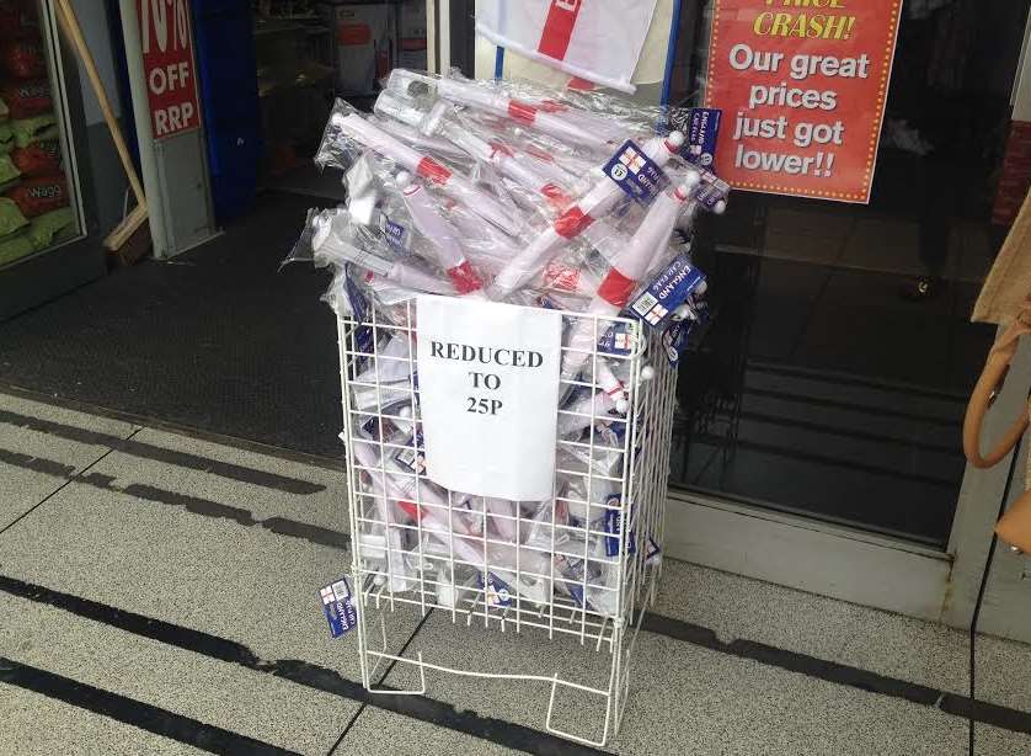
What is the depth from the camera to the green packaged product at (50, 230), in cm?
479.7
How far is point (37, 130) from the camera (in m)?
4.629
